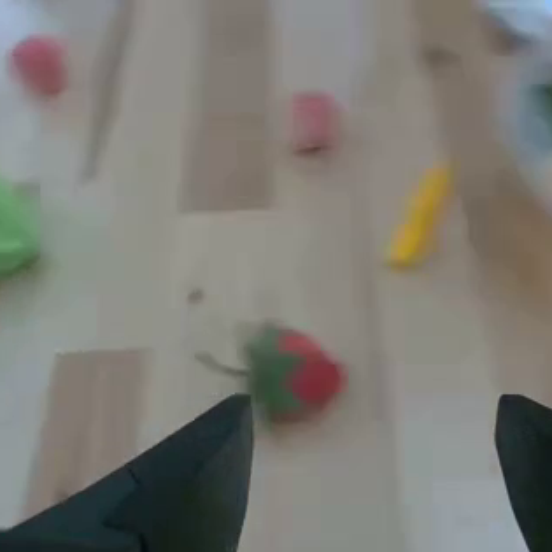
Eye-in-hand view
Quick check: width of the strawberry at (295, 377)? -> 35 millimeters
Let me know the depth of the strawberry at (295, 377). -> 195 millimeters
